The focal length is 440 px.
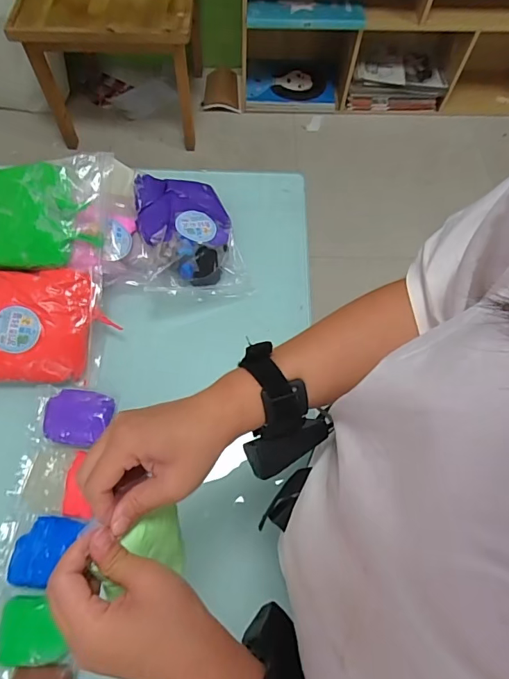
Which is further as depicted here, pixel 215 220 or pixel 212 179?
pixel 212 179

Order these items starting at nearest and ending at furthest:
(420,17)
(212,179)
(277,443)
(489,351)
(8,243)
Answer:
(489,351) → (277,443) → (8,243) → (212,179) → (420,17)

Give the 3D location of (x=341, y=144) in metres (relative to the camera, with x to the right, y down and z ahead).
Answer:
(0.362, -0.815, 1.776)

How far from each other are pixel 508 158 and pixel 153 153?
1452 mm

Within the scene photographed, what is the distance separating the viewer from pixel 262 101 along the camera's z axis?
1766 millimetres

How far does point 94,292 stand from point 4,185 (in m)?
0.217

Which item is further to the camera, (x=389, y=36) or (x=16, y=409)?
(x=389, y=36)

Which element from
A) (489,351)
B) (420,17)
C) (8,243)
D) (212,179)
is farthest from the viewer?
(420,17)

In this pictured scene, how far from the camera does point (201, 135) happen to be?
1823 mm

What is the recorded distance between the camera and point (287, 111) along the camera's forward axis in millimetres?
1769

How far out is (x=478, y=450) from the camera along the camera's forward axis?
0.593 feet

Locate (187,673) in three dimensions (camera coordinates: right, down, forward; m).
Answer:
(-0.040, 0.197, 0.272)

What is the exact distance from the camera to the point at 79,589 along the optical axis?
0.937ft

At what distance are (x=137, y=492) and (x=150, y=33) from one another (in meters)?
1.434

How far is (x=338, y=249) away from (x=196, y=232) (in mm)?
962

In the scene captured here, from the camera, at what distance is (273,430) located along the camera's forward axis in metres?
0.359

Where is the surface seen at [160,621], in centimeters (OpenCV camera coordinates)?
(-5.8, 17.1, 27.9)

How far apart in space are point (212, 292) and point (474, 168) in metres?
1.522

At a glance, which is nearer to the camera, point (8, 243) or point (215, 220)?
point (8, 243)

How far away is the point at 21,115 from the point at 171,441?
1993mm

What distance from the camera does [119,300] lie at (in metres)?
0.715

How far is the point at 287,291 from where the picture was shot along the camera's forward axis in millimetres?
750

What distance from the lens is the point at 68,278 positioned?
66.0 cm
